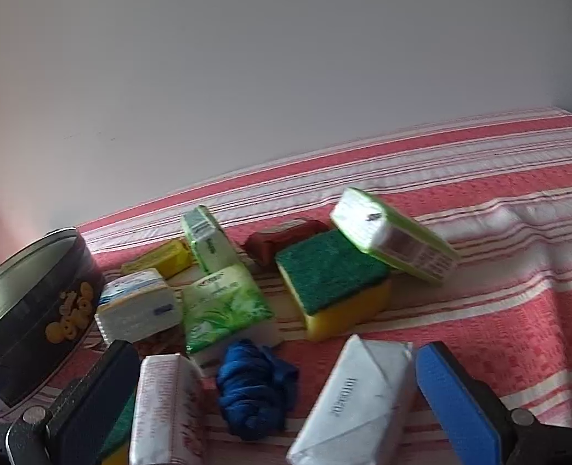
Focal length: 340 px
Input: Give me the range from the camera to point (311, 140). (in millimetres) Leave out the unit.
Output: 513
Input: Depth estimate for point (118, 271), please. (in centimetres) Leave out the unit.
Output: 35.6
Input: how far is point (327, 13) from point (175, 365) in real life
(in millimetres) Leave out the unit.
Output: 475
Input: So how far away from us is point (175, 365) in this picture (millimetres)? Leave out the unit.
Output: 151
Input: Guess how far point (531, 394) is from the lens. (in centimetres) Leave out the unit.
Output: 10.6
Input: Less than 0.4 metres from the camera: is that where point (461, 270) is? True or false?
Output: true
